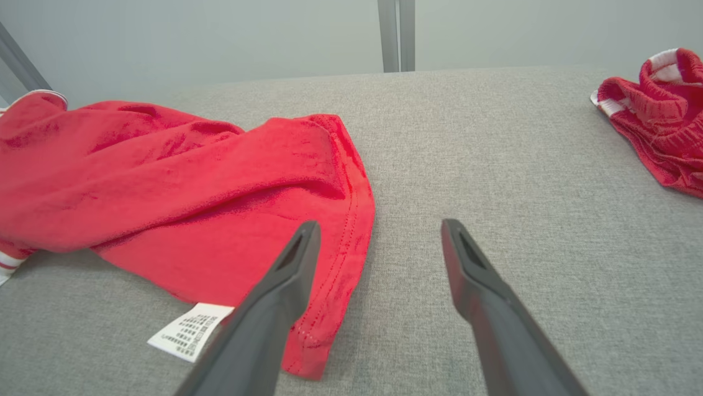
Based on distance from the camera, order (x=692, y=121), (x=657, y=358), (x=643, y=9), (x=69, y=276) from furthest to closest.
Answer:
(x=643, y=9)
(x=69, y=276)
(x=692, y=121)
(x=657, y=358)

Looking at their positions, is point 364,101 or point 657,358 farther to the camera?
point 364,101

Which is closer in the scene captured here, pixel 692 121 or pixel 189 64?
pixel 692 121

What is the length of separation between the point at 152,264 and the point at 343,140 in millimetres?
163

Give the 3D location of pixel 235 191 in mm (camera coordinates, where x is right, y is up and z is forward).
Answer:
(-75, 4, 202)

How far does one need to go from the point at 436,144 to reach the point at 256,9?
622mm

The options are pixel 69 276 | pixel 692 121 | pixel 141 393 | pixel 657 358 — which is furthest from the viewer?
pixel 69 276

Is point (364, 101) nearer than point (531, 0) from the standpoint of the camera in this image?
Yes

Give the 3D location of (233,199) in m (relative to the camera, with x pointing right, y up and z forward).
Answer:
(-0.079, -0.001, 0.212)

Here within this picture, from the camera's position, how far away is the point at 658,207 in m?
0.196

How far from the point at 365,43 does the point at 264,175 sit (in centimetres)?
60.1

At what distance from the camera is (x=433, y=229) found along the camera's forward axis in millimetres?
210

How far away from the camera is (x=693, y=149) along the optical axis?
0.645 feet

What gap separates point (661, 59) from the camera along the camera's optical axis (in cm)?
24.4

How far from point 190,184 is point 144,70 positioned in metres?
0.815

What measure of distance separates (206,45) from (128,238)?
28.04 inches

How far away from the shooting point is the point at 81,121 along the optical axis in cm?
27.0

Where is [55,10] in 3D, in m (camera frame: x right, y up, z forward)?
(-0.721, 0.458, 0.748)

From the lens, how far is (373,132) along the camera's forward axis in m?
0.303

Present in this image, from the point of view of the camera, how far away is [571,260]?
0.180m

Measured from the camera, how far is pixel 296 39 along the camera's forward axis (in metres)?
0.718

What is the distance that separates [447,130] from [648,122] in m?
0.154

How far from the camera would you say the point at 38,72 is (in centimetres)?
86.9
